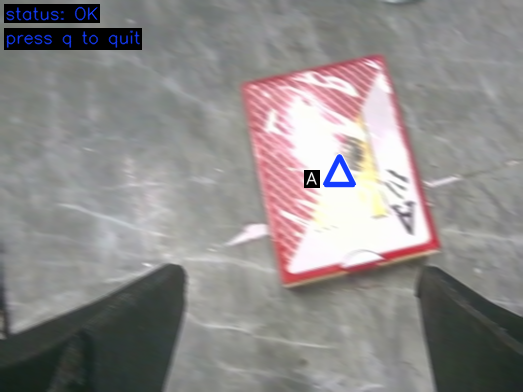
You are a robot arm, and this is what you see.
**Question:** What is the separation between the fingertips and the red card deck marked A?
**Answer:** The gap is 0.062 meters.

